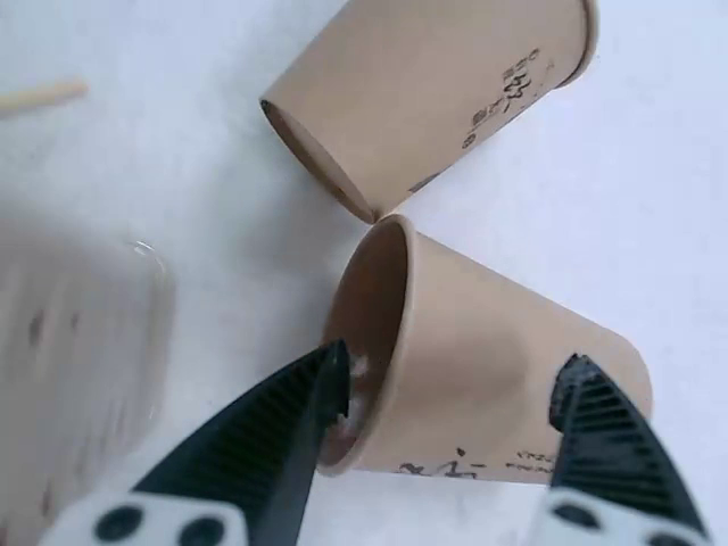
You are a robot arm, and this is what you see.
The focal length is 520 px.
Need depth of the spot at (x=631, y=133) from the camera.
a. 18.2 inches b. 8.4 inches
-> b
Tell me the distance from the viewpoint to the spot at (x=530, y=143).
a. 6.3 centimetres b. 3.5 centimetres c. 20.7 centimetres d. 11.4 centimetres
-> c
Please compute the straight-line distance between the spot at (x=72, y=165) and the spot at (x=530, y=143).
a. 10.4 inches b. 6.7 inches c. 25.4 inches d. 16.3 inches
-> b
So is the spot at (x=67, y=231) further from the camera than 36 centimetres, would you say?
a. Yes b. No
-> b
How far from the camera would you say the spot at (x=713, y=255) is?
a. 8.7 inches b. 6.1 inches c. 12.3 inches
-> a
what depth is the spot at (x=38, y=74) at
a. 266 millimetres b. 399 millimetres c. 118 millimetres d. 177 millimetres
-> d
